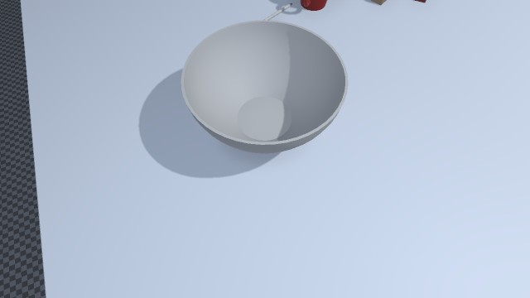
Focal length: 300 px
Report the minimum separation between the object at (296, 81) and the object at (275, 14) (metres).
0.165 meters
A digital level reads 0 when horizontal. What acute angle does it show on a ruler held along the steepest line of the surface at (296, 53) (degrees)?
63 degrees
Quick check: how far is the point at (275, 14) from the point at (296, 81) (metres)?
0.249 meters
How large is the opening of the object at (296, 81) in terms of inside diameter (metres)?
0.249 meters
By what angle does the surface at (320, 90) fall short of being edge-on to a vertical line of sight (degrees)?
35 degrees
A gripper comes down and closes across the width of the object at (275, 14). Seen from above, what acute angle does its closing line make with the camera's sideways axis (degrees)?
45 degrees
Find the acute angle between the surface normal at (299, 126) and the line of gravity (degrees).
43 degrees
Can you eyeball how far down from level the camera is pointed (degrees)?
60 degrees
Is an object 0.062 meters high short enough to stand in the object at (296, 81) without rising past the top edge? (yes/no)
yes
